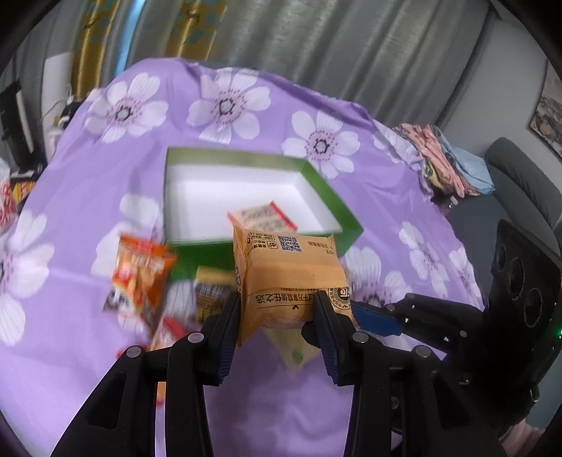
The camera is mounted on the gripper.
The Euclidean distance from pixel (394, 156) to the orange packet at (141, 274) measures 75.5 centimeters.
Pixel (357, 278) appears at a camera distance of 33.5 centimeters.
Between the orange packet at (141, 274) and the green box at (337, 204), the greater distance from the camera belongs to the green box.
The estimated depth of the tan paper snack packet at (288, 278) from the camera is 12.0 centimeters.
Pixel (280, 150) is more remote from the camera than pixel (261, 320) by 46.8 centimeters.
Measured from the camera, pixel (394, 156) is 61.8 centimeters away.
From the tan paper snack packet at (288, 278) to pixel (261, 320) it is 2.8 centimeters.
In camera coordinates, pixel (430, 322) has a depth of 11.8 centimeters.
